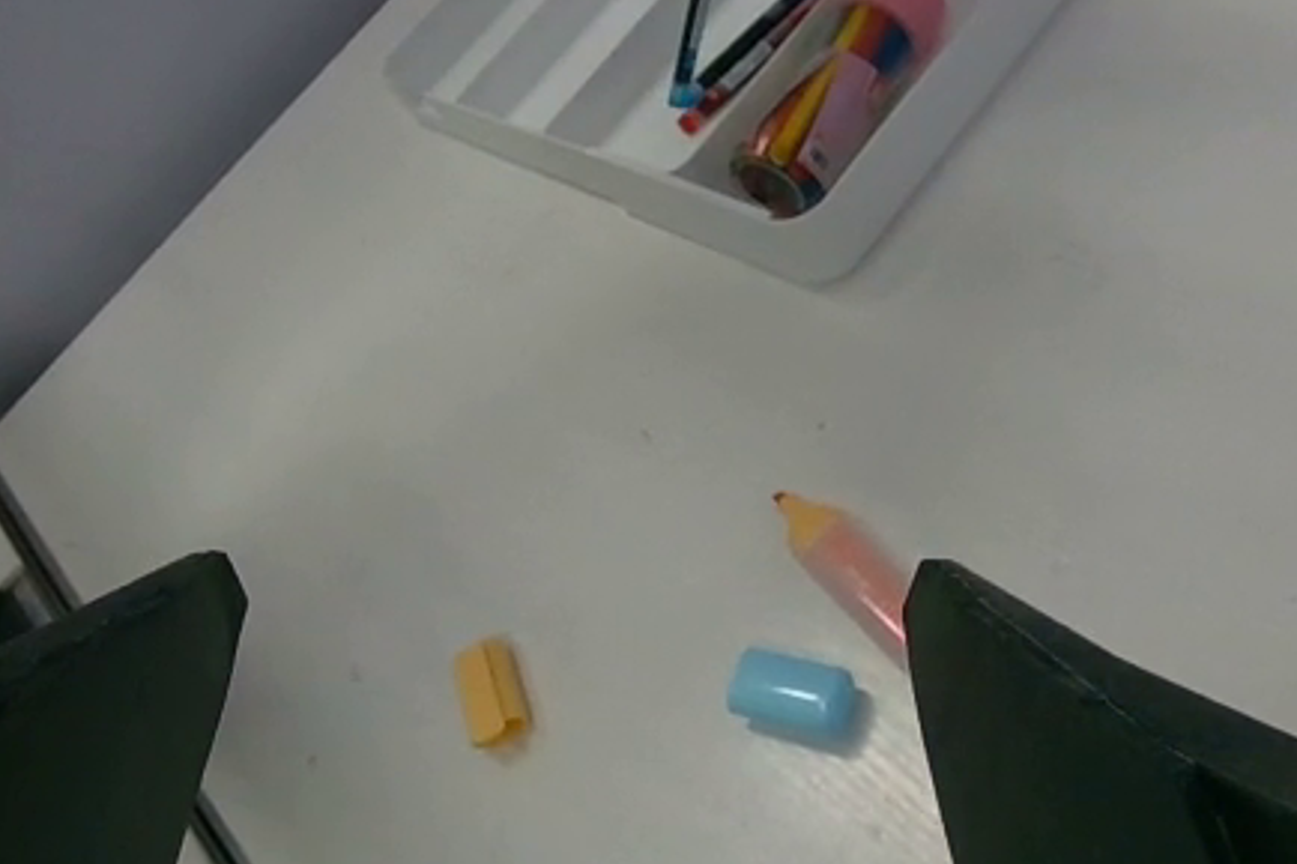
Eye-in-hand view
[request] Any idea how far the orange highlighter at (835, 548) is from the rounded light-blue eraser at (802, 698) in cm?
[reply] 5.9 cm or so.
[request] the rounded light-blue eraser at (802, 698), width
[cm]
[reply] 2.5 cm or so.
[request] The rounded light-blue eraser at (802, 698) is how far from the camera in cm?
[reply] I'd estimate 38.6 cm.
